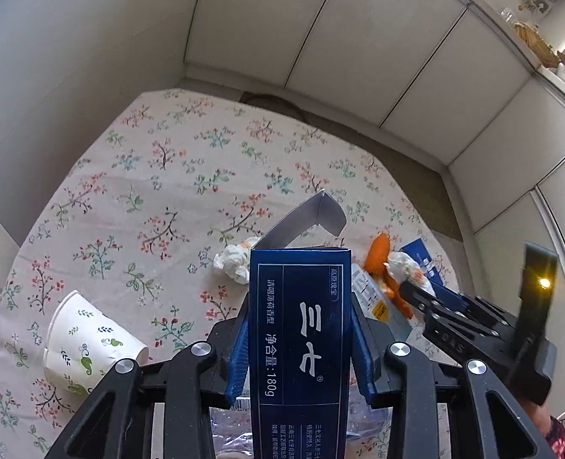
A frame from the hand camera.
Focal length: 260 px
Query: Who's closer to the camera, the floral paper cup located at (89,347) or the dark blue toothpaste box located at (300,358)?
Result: The dark blue toothpaste box.
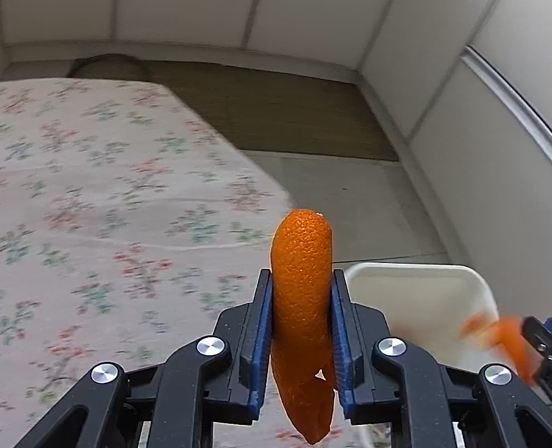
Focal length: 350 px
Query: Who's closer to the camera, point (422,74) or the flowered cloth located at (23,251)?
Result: The flowered cloth located at (23,251).
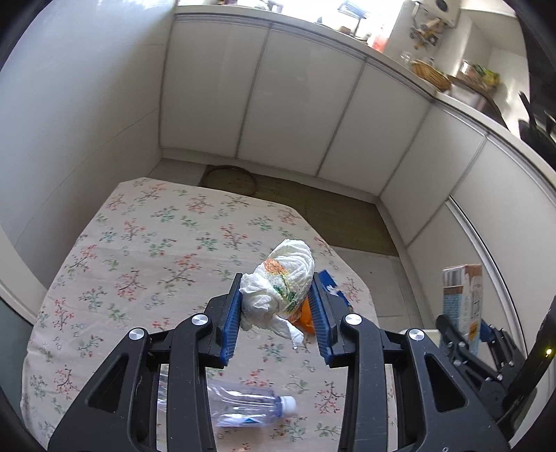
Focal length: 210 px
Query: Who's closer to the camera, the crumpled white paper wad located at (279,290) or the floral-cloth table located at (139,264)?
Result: The crumpled white paper wad.
